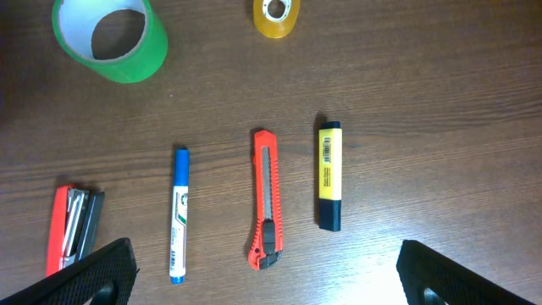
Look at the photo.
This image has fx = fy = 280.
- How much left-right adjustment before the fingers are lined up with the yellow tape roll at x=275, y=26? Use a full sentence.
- The left/right gap between the gripper fingers and the yellow tape roll at x=275, y=26 measures 0.006 m right.
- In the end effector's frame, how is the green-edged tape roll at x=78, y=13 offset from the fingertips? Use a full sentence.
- In the end effector's frame, the offset from the fingertips to the green-edged tape roll at x=78, y=13 is 0.189 m left, 0.083 m up and 0.227 m forward.
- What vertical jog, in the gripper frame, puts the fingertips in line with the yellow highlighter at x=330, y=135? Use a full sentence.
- For the arm to point straight at the yellow highlighter at x=330, y=135, its up/down shift in the gripper frame is 0.034 m down.
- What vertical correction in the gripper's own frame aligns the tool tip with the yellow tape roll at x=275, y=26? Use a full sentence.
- In the gripper's own frame, the vertical correction needed to align with the yellow tape roll at x=275, y=26 is 0.071 m up.
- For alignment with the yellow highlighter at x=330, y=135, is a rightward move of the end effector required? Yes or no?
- Yes
